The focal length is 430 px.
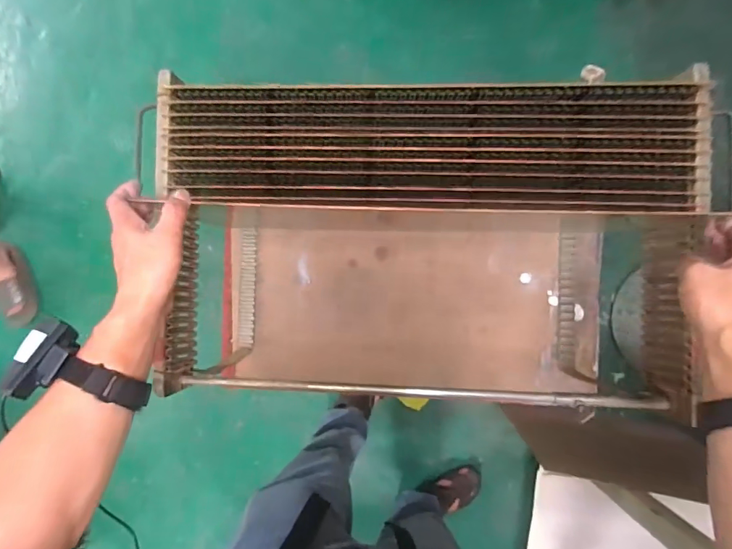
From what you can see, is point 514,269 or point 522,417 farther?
point 522,417

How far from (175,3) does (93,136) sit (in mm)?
489

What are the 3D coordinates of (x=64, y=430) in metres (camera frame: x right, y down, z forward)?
(-0.238, 0.123, 0.311)

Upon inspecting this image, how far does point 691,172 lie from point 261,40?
1148 mm

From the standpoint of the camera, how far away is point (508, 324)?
75.0cm

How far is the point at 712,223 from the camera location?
0.488 metres

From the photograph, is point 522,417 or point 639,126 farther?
point 522,417

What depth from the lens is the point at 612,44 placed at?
3.985ft

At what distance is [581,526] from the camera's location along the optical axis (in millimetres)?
1104

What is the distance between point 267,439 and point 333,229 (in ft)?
2.597

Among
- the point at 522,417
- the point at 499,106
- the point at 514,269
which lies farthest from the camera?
the point at 522,417

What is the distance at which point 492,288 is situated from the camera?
29.56 inches

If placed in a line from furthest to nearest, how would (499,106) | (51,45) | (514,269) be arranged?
(51,45)
(514,269)
(499,106)

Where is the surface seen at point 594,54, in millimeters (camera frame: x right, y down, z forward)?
(595, -574, 1227)

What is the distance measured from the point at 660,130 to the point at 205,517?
1.440 metres

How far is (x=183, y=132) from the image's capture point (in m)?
0.517

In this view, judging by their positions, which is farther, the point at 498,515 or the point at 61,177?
the point at 61,177

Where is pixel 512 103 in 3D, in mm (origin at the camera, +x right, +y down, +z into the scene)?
(162, -191, 512)

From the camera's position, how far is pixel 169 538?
4.109 ft

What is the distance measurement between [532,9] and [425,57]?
28.2 cm

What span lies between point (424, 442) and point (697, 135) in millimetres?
1003

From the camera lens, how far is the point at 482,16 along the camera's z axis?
120.6cm

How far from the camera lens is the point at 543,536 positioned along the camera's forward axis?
1.117 meters
